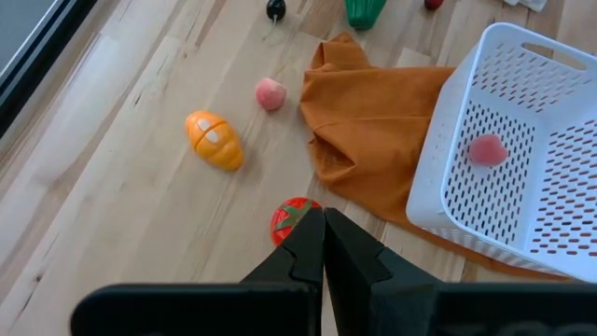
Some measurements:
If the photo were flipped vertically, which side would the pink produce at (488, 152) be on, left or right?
right
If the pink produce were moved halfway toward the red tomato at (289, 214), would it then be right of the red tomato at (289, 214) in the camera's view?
yes
